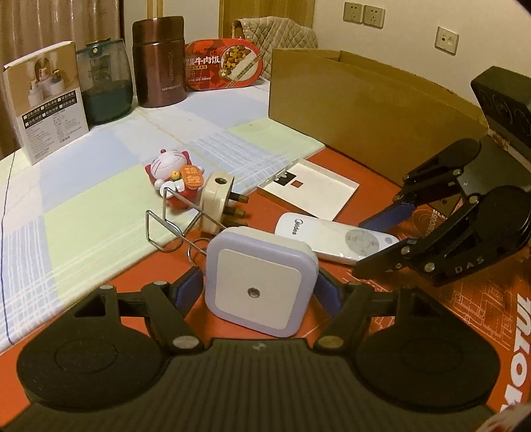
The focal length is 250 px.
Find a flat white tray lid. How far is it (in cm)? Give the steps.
Location: (308, 188)
Edge pixels: (278, 173), (346, 204)
Span in pixels = √((346 - 278)² + (204 - 173)²) = 75 px
Real span ≈ 8.6 cm
Distance from the camera = focal length × real span / span in pixels = 250 × 8.6 / 75 = 28.7 cm
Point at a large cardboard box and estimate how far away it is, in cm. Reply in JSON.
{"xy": [365, 110], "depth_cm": 27.7}
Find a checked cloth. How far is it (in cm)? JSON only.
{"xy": [82, 199], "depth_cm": 23.6}
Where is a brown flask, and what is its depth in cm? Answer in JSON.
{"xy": [159, 63], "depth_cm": 39.4}
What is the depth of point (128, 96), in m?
0.408
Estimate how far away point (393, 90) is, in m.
0.233
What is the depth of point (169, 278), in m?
0.181
